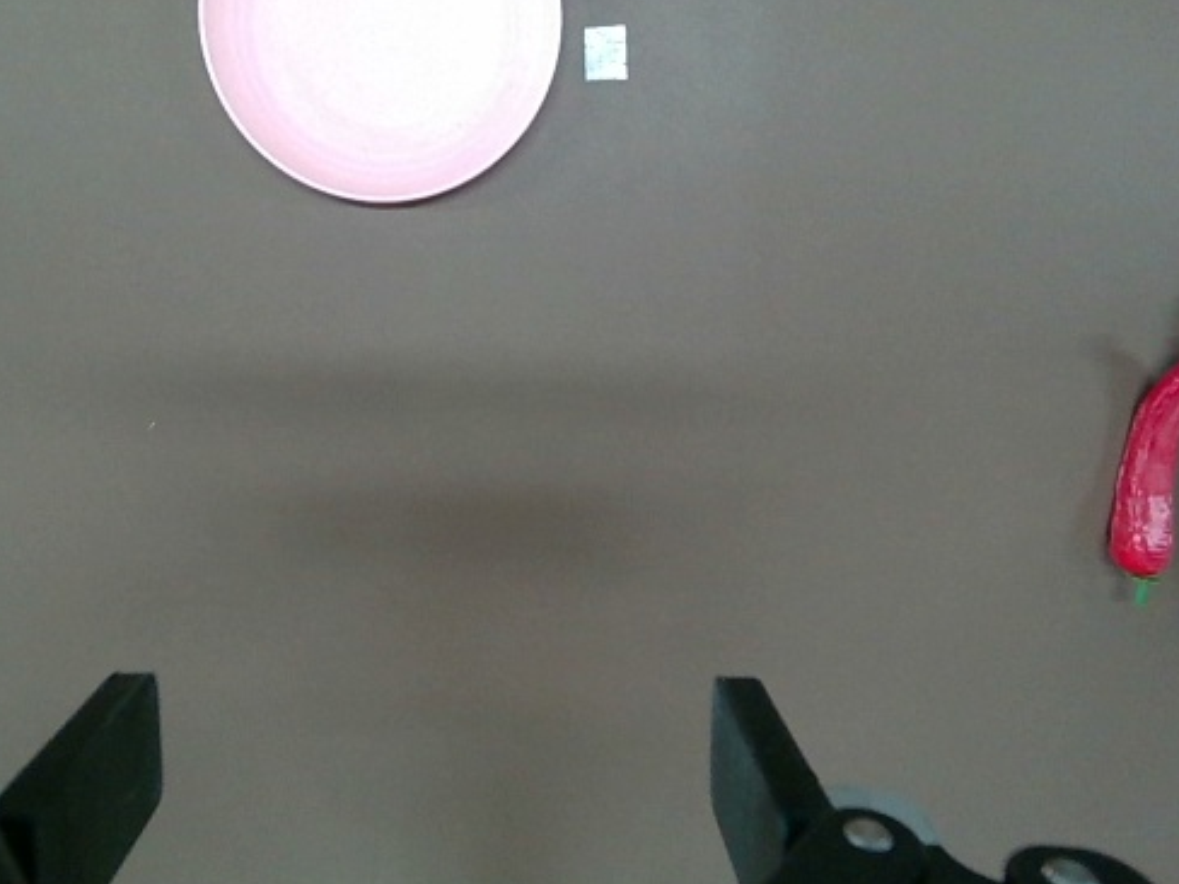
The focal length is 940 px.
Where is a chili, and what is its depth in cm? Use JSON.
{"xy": [1158, 477], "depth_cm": 56.2}
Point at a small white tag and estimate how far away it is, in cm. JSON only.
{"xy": [607, 51], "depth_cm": 53.7}
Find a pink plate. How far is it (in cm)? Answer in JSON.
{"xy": [378, 10], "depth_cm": 52.6}
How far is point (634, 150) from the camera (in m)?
0.546
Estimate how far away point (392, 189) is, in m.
0.533
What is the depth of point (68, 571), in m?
0.585
